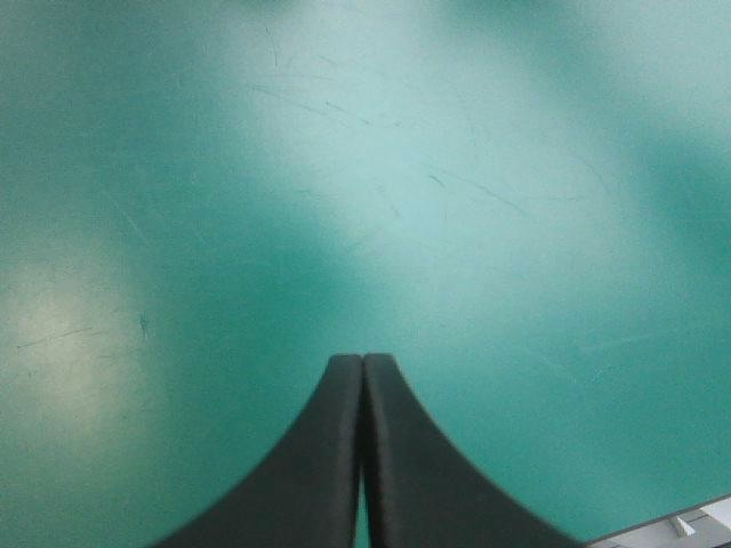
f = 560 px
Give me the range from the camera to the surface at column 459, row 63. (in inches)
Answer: It's roughly 10.2 inches from the lens.
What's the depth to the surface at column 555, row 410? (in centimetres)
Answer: Roughly 27.4 centimetres from the viewpoint.
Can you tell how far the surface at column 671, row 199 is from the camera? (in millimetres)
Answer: It's roughly 273 millimetres from the lens.
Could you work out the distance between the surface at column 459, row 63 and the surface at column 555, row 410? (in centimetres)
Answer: Best guess: 17.1 centimetres.
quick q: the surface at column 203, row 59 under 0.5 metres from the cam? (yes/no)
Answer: yes
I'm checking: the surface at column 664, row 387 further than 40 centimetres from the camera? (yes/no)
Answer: no
